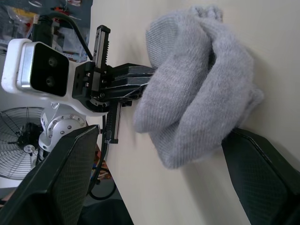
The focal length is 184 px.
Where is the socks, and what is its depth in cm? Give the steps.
Pixel: (196, 89)
Opposite edges: (133, 120), (243, 46)
Span in the image = sqrt((243 - 133)^2 + (120 - 46)^2) = 133 px
Physical span ≈ 5.9 cm
Distance from the camera = focal length * physical span / span in the image = 184 * 5.9 / 133 = 8.2 cm
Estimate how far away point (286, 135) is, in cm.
7.8
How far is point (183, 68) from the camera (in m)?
0.079
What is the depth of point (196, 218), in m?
0.127
